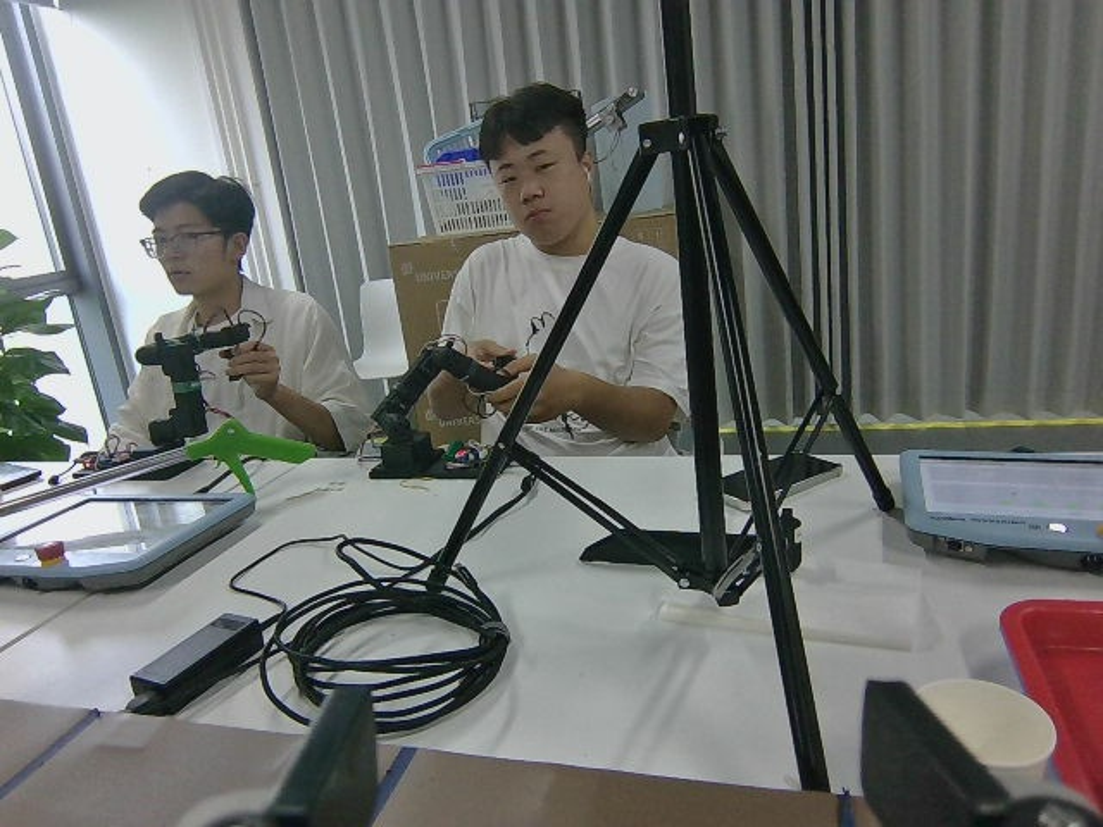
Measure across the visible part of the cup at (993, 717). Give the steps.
True size: about 6.5 cm
Endpoints: (955, 679), (1045, 769)
Apparent size = sqrt((1045 - 955)^2 + (769 - 679)^2) = 127 px
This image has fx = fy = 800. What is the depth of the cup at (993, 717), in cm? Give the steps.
Distance = focal length * true size / apparent size = 800 * 6.5 / 127 = 40.9 cm
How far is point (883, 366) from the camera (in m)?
3.23
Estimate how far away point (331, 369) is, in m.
1.60
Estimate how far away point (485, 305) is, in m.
1.58
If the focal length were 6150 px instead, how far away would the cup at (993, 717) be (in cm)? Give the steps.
Distance = focal length * true size / apparent size = 6150 * 6.5 / 127 = 314.8 cm
